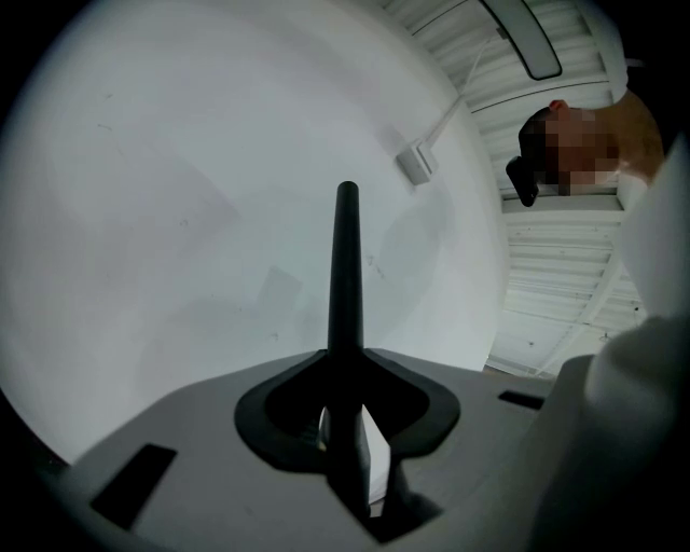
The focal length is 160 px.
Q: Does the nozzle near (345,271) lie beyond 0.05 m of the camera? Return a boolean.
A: true
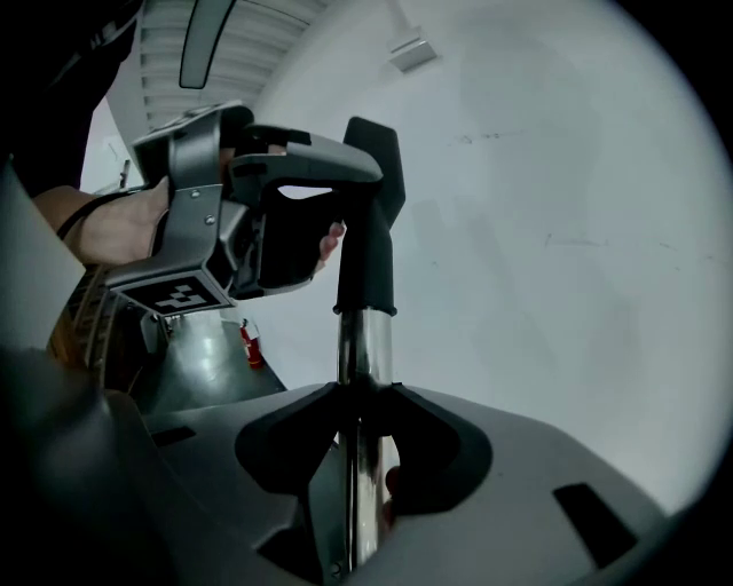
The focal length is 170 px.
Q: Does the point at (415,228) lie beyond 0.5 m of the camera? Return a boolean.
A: false
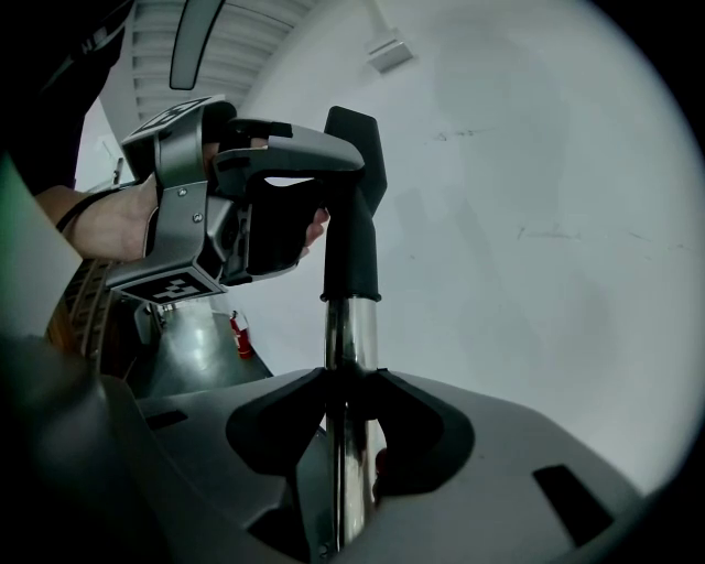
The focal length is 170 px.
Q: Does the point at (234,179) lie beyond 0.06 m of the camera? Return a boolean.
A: true
